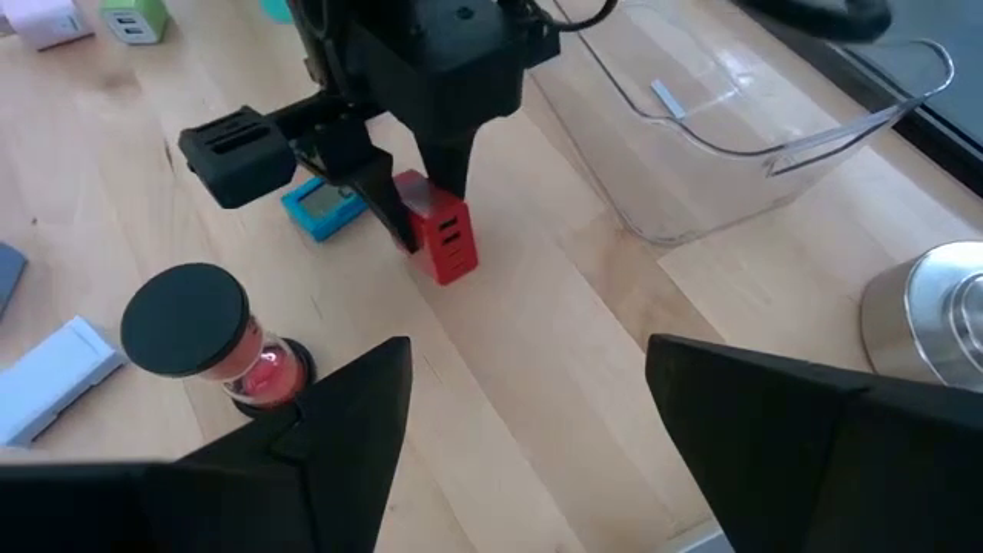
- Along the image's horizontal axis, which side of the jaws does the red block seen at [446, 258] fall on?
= left
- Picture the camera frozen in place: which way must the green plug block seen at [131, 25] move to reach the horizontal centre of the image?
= right
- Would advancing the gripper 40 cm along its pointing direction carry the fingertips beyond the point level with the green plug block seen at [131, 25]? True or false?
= True
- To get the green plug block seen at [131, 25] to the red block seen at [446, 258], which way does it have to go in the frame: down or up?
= down
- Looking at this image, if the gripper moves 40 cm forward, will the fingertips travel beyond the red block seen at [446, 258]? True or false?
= True
